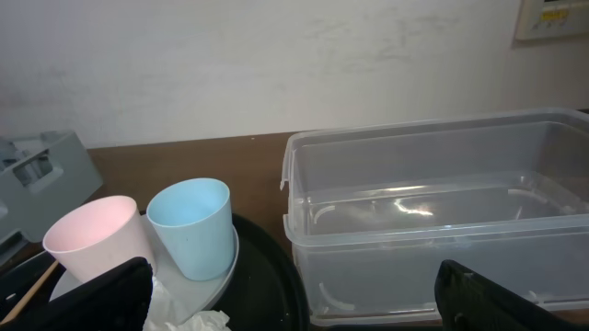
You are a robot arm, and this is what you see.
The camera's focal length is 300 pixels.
If you measured from the camera, how much farther would point column 107, row 86 be than point column 511, row 154? (Unit: centimetres) -> 24.8
How far off is point column 280, row 201 from whoever took this picture? (Unit: centimetres) -> 42.0
Which object, point column 199, row 202 or point column 365, row 238, has more distance to the camera? -> point column 199, row 202
If you stretched a string from point column 280, row 201 straight to point column 161, row 17, how long would it be? (Unit: centimetres) -> 41.0
what is distance of point column 161, row 17 to the camera
(Unit: centimetres) -> 54.3
